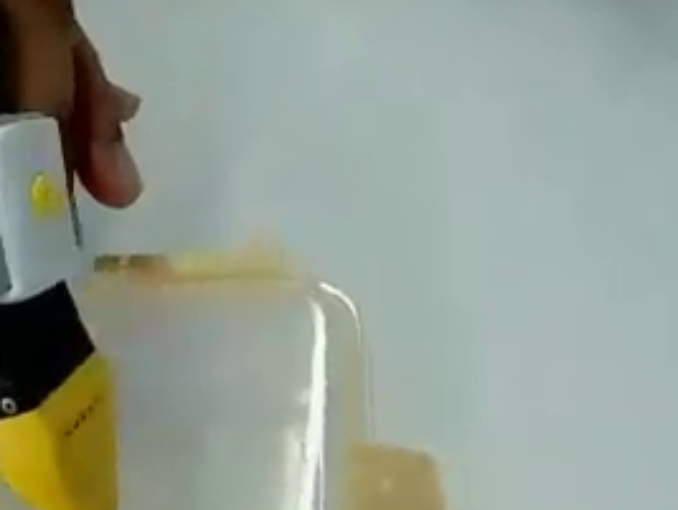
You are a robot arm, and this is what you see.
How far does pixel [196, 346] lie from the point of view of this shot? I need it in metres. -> Roughly 0.227 metres.
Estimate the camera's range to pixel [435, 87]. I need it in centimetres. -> Roughly 33.5 centimetres.
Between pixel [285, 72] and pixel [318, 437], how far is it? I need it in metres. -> Roughly 0.236 metres.
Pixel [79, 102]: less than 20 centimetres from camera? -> Yes.
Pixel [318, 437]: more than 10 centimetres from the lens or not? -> Yes.
